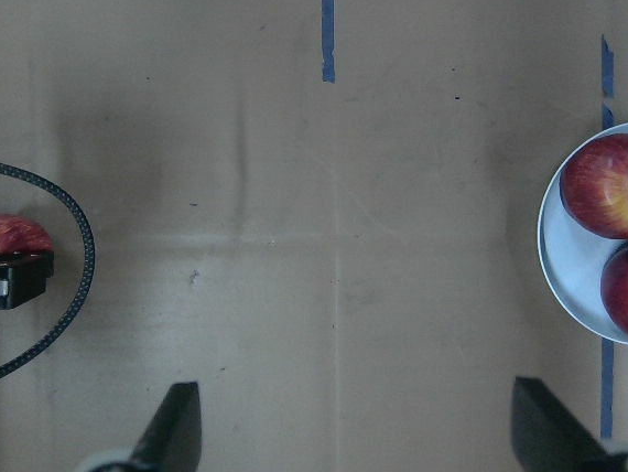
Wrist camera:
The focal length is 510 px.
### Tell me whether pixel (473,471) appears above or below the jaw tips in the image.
below

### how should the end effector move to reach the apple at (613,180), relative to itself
right: 19.7 centimetres; up: 5.9 centimetres; forward: 20.4 centimetres

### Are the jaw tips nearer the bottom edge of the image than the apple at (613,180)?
yes

